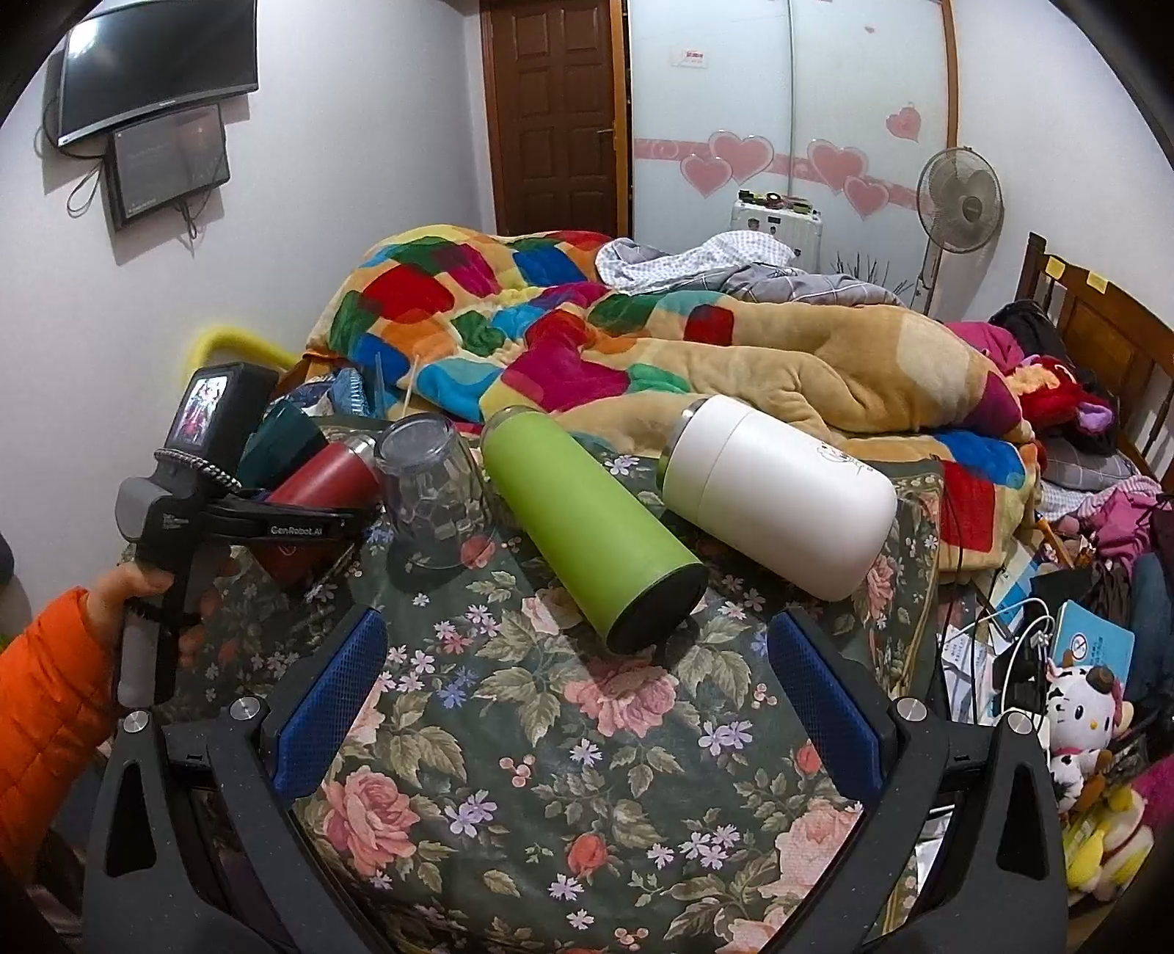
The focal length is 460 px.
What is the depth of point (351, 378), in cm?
65.8
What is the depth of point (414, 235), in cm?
88.6
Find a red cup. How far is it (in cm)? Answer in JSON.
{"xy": [322, 478], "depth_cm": 28.9}
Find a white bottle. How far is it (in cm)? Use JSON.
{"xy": [777, 492], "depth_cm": 22.7}
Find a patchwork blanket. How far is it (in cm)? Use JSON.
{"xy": [587, 338], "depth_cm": 67.5}
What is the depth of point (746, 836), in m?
0.161
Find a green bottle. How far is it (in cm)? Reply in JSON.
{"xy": [594, 529], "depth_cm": 23.5}
